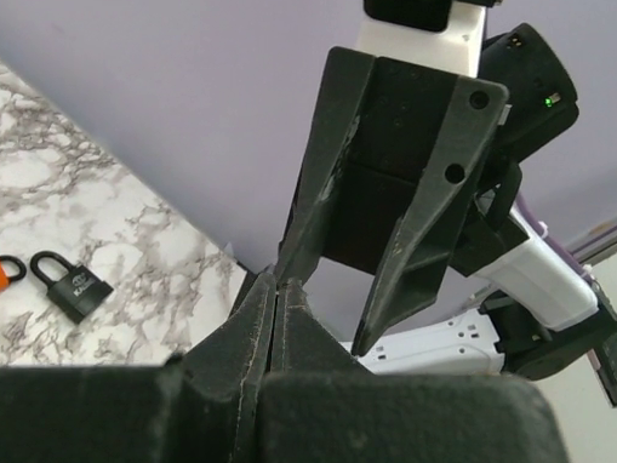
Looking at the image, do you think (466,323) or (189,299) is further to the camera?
(189,299)

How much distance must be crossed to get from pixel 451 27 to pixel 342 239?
11.0 centimetres

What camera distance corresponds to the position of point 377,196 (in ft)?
0.741

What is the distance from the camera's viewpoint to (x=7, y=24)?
2.245ft

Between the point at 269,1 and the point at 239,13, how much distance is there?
1.84 inches

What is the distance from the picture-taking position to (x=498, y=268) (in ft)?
1.293

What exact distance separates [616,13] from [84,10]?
2.299 feet

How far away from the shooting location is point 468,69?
0.214 m

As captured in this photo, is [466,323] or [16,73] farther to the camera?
[16,73]

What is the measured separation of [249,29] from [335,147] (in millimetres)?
516

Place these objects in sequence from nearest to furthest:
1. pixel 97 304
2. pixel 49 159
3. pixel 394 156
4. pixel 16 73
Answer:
pixel 394 156, pixel 97 304, pixel 49 159, pixel 16 73

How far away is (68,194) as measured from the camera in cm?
61.4

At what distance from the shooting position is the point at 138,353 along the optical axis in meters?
0.553

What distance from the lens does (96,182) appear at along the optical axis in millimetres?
663

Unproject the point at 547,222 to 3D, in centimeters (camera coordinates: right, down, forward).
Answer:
(36.9, -1.4, 73.6)

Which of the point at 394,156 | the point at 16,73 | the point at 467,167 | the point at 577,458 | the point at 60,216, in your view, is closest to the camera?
the point at 467,167

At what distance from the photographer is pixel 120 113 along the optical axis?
73.2 centimetres

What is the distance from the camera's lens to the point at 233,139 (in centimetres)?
73.4

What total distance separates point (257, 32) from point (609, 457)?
2369mm

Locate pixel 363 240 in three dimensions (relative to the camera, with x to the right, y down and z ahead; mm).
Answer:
(27, 4, 234)

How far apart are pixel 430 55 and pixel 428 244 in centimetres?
8.7

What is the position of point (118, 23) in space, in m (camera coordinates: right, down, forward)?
(-0.272, -0.297, 0.667)

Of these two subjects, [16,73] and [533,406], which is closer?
[533,406]
